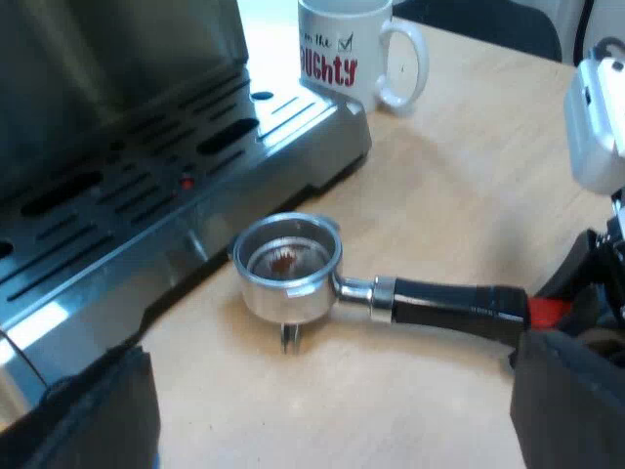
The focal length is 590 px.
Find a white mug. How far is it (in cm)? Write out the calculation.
Pixel: (347, 49)
Edge pixels: (300, 58), (427, 58)
Apparent size = 427 - 300 = 127 px
Actual size ≈ 11.2 cm
Depth = focal length * actual size / apparent size = 590 * 11.2 / 127 = 52.0 cm
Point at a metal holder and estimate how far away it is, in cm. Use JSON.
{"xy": [290, 266], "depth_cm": 33.9}
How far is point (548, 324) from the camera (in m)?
0.308
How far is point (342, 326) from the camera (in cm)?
36.5
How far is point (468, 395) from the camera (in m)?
0.330
